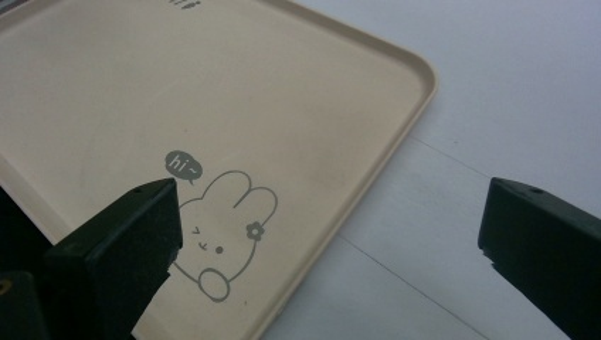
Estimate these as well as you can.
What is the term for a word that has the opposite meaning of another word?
Such a word is called an antonym.
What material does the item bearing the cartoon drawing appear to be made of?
It appears to be made of plastic.
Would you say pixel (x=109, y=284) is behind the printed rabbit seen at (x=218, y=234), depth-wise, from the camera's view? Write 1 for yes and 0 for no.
0
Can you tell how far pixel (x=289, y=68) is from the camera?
about 26.2 centimetres
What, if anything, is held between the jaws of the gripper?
Nothing is held
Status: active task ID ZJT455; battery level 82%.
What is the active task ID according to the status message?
ZJT455
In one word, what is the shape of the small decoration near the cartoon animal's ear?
Flower
